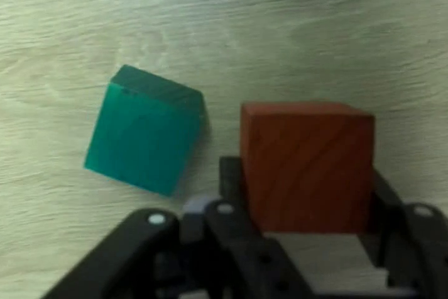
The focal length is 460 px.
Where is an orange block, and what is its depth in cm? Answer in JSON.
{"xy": [306, 139], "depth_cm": 14.2}
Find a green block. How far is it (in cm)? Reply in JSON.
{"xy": [150, 123], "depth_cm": 22.7}
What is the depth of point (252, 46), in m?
0.267
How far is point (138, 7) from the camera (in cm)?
26.0
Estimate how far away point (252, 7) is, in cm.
26.0
